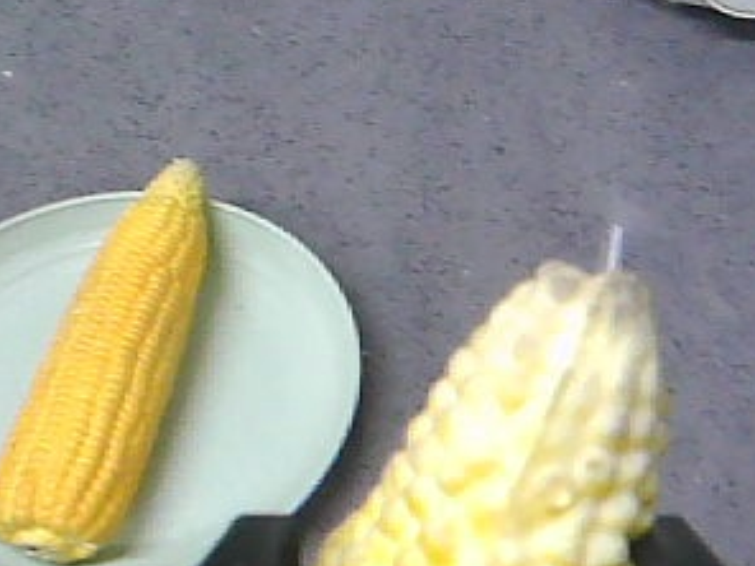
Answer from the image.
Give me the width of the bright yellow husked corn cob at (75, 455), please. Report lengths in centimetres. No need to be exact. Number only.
5
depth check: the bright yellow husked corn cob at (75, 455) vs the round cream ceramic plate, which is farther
round cream ceramic plate
